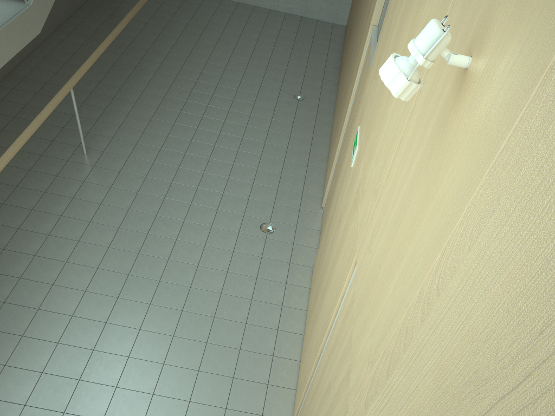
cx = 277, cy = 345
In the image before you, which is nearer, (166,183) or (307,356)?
(307,356)

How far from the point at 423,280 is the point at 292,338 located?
3.35 meters

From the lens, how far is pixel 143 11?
8.34 meters

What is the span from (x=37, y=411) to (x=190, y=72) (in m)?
6.07

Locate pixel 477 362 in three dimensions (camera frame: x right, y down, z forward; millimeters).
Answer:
(359, 29, 828)

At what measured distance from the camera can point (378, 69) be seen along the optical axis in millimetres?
3009

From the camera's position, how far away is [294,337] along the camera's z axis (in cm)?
458

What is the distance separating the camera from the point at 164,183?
5654 mm

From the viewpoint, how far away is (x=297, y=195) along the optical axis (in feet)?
19.3

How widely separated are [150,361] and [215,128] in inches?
156

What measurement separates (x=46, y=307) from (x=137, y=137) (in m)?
2.99

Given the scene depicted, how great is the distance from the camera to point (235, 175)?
5.95 metres

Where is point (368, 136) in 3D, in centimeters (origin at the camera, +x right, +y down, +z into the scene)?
(56, -128, 282)

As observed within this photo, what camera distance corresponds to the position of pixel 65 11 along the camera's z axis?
25.2ft

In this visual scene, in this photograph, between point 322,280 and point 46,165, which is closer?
point 322,280

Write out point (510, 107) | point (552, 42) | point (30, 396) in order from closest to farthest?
point (552, 42) → point (510, 107) → point (30, 396)

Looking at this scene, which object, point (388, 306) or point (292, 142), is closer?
point (388, 306)

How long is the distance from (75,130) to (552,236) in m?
6.71

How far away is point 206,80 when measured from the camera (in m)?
7.24

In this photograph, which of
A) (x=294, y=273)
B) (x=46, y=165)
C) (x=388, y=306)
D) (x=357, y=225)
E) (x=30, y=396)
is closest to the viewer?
(x=388, y=306)

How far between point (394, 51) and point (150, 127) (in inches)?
186

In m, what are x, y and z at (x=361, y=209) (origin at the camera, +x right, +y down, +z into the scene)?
(0.46, -0.75, 2.54)

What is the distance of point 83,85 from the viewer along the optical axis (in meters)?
6.67
